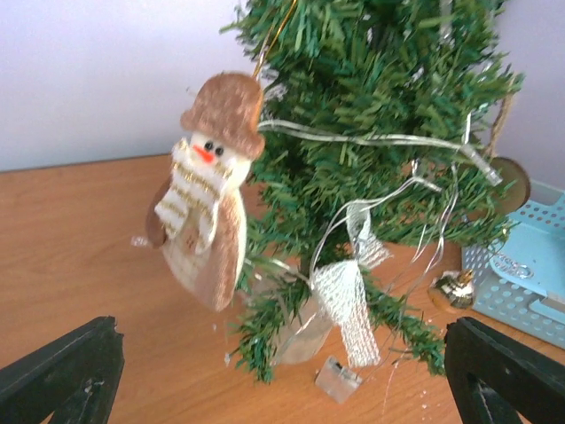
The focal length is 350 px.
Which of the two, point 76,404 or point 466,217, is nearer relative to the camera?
point 76,404

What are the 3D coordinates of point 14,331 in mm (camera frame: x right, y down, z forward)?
(-264, 118, 335)

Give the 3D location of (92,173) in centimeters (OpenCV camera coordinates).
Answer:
(-29.2, -5.9, 52.8)

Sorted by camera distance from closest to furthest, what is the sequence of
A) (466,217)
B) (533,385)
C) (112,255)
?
(533,385) < (466,217) < (112,255)

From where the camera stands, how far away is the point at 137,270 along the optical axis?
41.5cm

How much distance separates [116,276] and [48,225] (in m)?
0.125

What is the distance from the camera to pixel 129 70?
0.509m

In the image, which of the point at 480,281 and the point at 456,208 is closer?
the point at 456,208

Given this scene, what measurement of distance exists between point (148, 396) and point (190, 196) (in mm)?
241

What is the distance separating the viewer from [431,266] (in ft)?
1.640

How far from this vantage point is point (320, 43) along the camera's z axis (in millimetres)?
173

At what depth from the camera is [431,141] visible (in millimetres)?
179

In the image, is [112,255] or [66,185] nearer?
[112,255]

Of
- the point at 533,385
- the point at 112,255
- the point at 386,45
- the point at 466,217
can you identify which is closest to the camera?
the point at 533,385

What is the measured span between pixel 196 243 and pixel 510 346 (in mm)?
139

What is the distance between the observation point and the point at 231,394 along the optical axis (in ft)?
1.089

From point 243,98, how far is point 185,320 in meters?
0.295

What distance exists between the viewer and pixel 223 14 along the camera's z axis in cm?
52.0

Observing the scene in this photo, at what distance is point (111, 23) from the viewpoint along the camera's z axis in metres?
0.458

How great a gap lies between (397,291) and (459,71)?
1.151 feet

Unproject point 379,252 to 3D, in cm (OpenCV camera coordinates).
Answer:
(7.4, 3.1, 26.8)

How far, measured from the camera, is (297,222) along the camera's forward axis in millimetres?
238

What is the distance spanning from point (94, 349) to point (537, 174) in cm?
90.1
